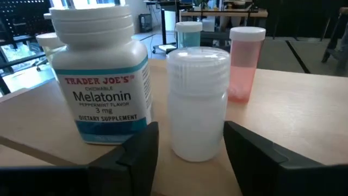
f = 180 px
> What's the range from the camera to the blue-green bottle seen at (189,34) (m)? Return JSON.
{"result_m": 0.172}
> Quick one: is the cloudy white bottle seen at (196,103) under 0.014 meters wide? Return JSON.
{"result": false}
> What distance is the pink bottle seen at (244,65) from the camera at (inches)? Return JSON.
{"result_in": 5.8}
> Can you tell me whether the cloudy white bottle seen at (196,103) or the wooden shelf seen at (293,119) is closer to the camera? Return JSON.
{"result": "cloudy white bottle"}
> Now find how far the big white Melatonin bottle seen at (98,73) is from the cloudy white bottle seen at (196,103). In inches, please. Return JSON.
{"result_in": 2.1}
